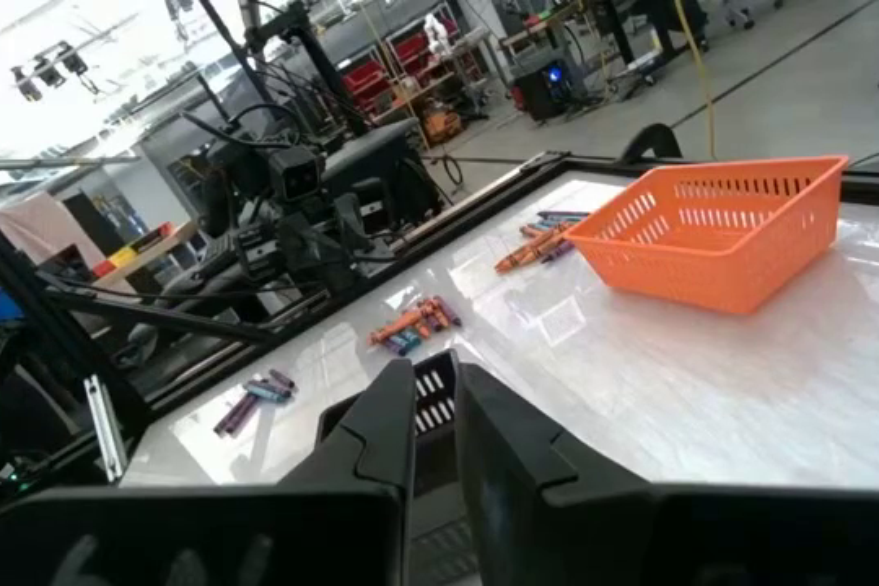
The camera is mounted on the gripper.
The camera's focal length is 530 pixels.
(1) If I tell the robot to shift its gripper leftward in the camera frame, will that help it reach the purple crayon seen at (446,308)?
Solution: No.
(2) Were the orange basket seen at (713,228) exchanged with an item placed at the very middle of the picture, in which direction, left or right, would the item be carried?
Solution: Right.
